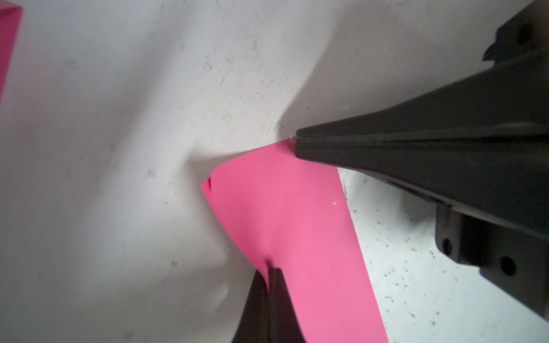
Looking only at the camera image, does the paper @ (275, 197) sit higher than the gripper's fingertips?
Yes

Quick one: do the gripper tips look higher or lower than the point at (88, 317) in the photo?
Higher

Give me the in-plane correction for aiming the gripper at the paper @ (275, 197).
Right by 0 cm / up by 3 cm

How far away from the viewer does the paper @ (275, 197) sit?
10 cm

